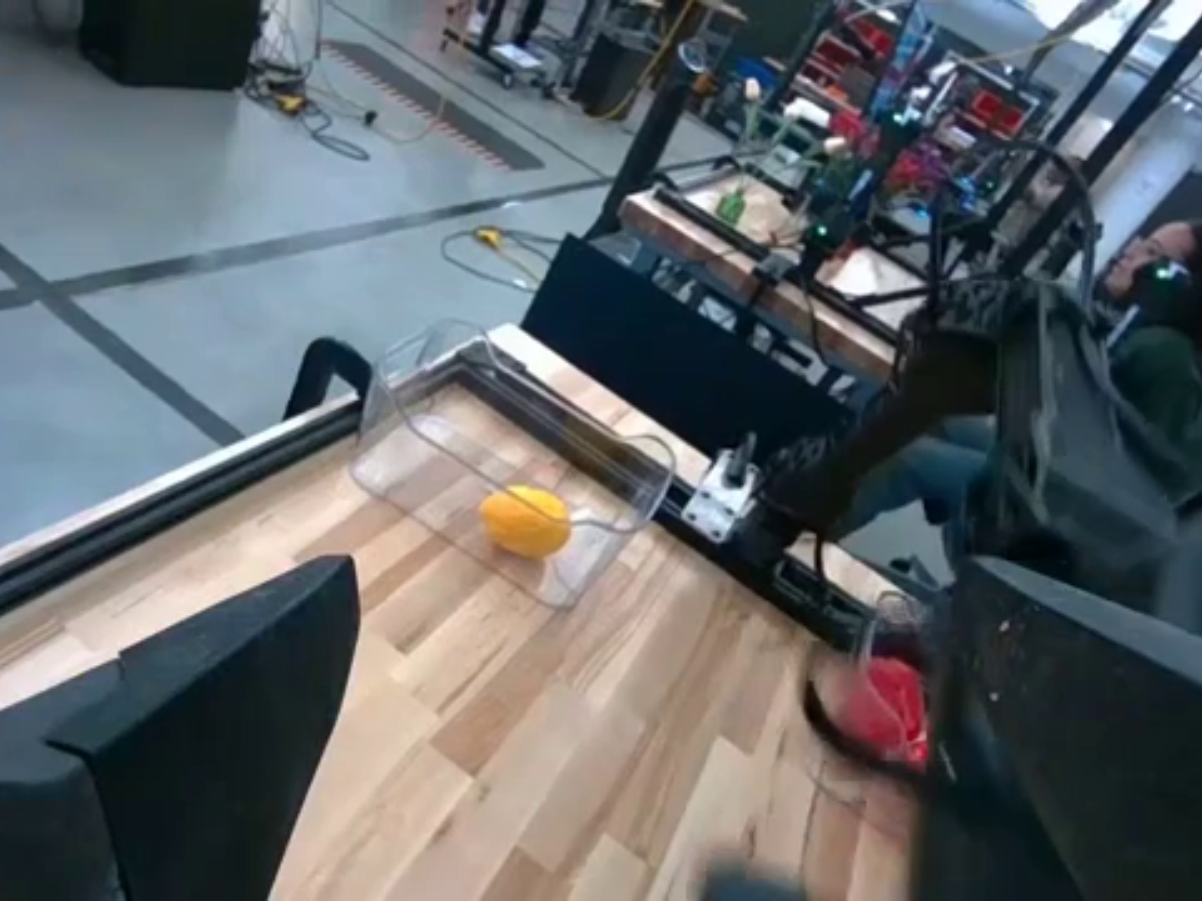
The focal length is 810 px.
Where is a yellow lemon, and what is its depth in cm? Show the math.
Pixel: (532, 539)
Endpoints: (524, 486), (524, 556)
Size in pixels = 556 - 486 = 70 px
True size ≈ 6.0 cm
Depth = focal length × true size / size in pixels = 810 × 6.0 / 70 = 69.4 cm
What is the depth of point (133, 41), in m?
3.06
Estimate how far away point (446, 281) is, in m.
3.08
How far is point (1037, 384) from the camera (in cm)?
38.2
